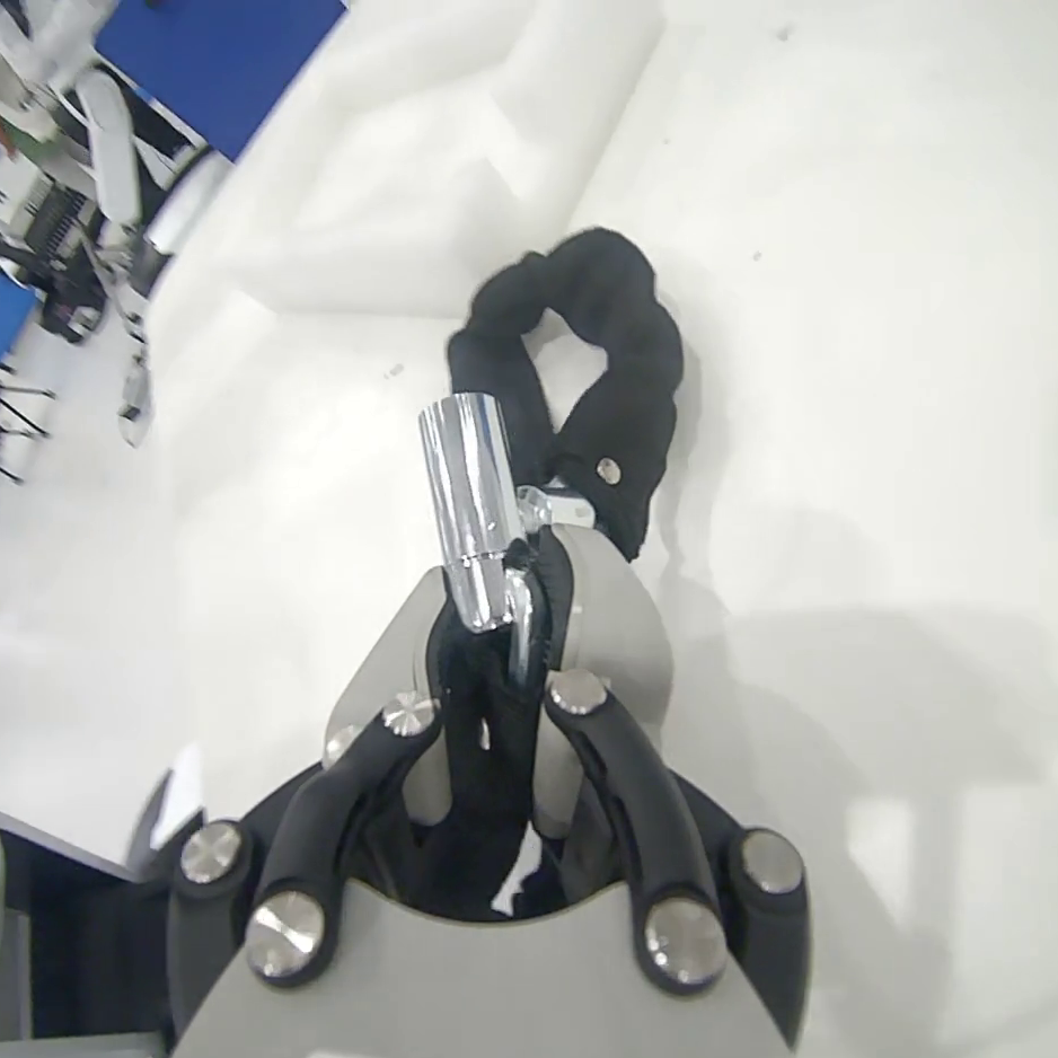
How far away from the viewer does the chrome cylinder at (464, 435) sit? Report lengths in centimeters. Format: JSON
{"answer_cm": 11.2}

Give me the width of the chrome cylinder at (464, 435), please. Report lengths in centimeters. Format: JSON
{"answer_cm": 1.7}

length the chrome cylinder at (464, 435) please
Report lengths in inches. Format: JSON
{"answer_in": 2.0}

